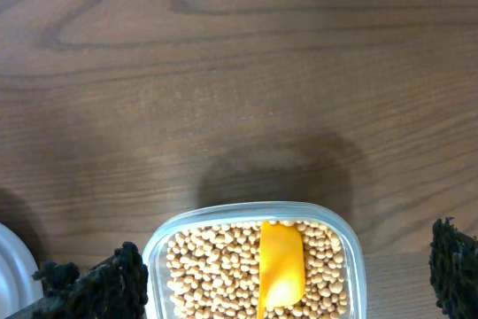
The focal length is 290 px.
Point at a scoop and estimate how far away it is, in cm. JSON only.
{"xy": [282, 267], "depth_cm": 20.6}
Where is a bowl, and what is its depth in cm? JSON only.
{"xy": [268, 211], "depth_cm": 20.7}
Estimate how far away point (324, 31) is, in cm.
26.1
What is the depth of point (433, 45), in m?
0.256
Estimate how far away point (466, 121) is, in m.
0.260
